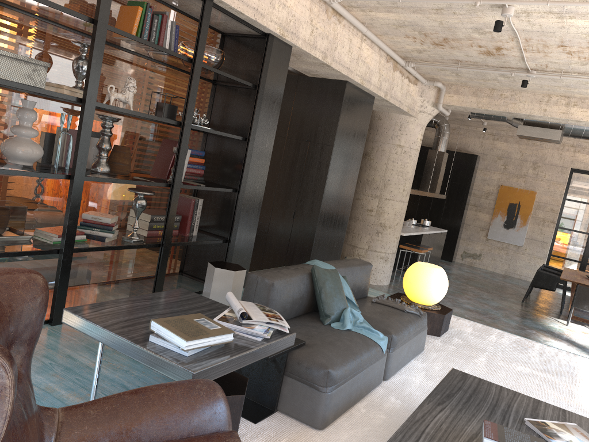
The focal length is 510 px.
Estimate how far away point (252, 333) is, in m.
2.611
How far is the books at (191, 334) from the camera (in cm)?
224.2
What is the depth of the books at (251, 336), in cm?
260.4
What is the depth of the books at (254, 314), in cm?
266.6
